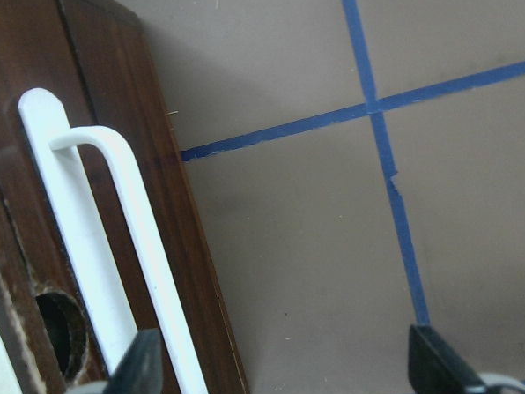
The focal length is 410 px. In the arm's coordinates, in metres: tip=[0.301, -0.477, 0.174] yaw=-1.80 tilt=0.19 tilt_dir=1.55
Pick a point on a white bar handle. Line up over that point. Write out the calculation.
White bar handle: pixel (54, 142)
Going straight down, the gripper lands at: (306, 229)
Error right in the image ≈ -0.100 m
Error up in the image ≈ 0.077 m
Image right, in the arm's axes = (cos(yaw), sin(yaw)) = (cos(-1.80), sin(-1.80)) = (-0.227, -0.974)
Image up, in the arm's axes = (-sin(yaw), cos(yaw)) = (0.974, -0.227)
Move = error right * image right + error up * image up = -0.100 * (-0.227, -0.974) + 0.077 * (0.974, -0.227) = (0.098, 0.080) m
New position = tip + move = (0.301, -0.477) + (0.098, 0.080) = (0.399, -0.397) m
Distance to move = sqrt(0.098^2 + 0.080^2) = 0.127 m
Lined up to begin with (within 0.02 m)? 0.127 >= 0.02, so no
